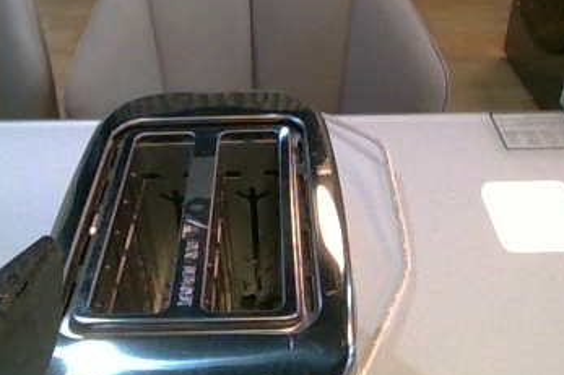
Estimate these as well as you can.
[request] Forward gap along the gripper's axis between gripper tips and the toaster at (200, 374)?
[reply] The toaster at (200, 374): 100 mm.
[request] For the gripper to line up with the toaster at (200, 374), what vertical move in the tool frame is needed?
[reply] Roughly 153 mm down.
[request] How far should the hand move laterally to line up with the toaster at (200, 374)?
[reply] Probably 38 mm left.
